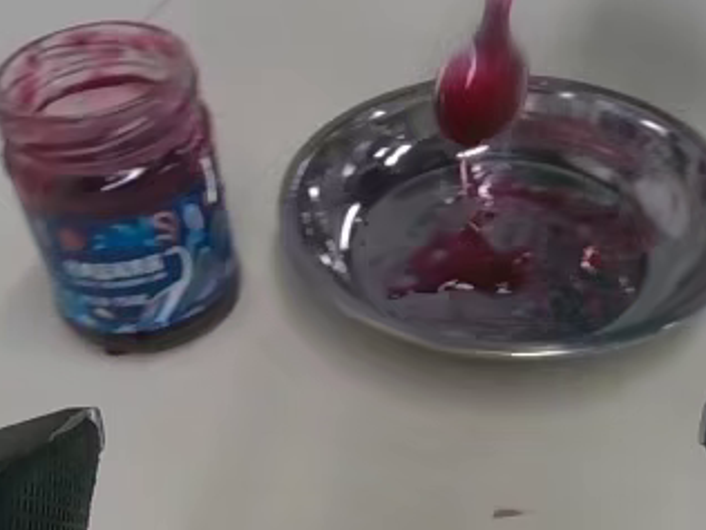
Question: Tell me the distance from the camera to the spot at (x=298, y=528). Give it in centimetres. Round it. Number only.
Answer: 21

Question: the depth at the spot at (x=447, y=338), in centimetres? Round it. Number only.
Answer: 23

Question: How far away from the viewer does the spot at (x=97, y=202) sit, in centimetres? Round it. Number only.
Answer: 22

